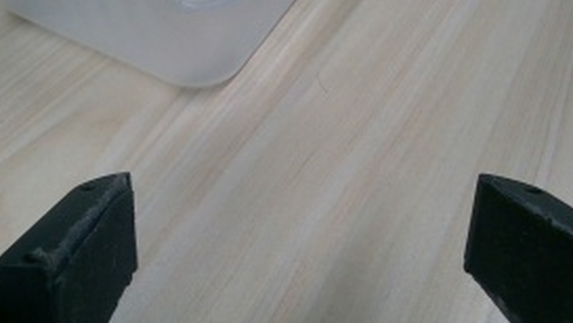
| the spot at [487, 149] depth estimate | 7.4 inches |
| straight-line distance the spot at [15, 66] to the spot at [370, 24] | 6.5 inches |
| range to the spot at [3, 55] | 7.9 inches |
